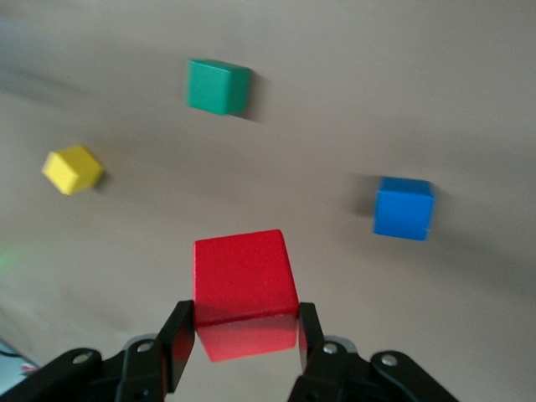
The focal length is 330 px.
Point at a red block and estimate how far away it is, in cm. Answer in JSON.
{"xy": [244, 289], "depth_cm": 15.6}
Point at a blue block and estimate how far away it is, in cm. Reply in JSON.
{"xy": [404, 208], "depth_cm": 31.4}
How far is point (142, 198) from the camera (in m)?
0.500
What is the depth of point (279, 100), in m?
0.367
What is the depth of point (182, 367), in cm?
13.6
